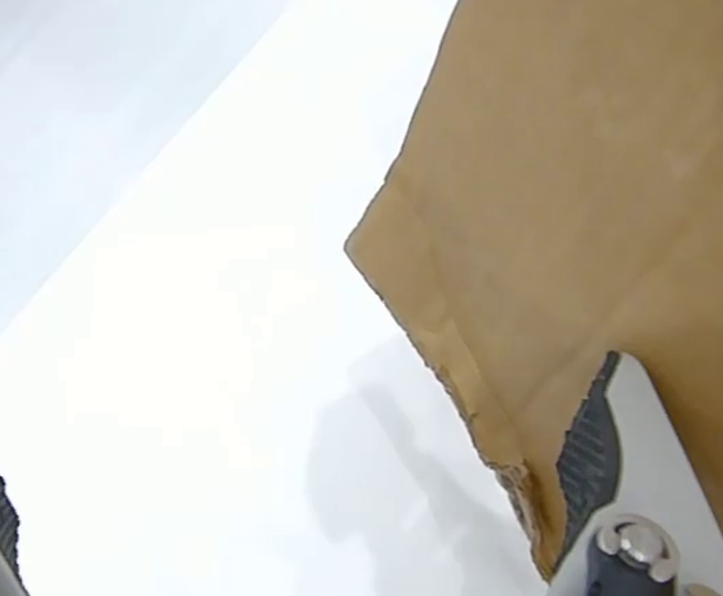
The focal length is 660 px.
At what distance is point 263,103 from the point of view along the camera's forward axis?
334 mm

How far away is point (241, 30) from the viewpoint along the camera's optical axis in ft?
4.497

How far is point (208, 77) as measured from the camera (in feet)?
4.461

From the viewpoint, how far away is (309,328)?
10.98 inches

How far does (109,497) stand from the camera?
0.280 meters

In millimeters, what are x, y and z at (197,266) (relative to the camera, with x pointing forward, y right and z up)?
(310, -78, 15)

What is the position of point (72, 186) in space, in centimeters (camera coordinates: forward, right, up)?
(139.8, -63.6, 24.9)

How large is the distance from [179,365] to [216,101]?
0.145 m

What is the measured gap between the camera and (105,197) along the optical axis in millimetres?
1350

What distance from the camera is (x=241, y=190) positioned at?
319mm

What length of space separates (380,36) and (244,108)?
75mm

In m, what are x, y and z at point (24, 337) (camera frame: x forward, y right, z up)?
(0.332, -0.180, -0.021)

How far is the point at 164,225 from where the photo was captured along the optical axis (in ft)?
1.073

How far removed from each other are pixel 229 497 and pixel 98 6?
165.2cm

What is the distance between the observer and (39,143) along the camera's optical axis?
1.488 m

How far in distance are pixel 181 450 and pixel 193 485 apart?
0.017 metres
